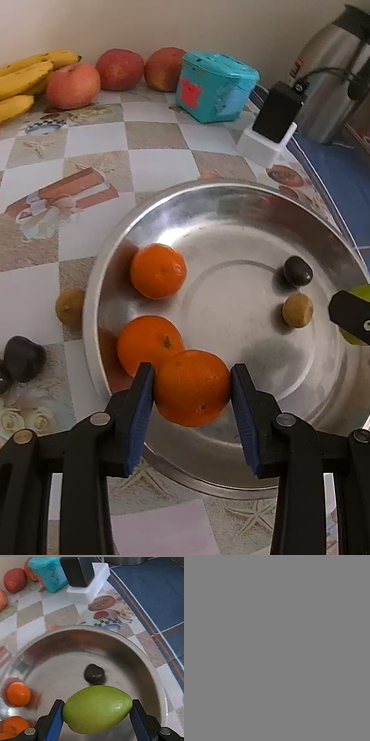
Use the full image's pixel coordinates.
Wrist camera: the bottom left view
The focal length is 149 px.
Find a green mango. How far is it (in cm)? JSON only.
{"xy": [97, 713], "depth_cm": 10.2}
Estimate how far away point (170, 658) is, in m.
0.195
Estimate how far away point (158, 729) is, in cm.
7.7
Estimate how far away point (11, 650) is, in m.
0.259
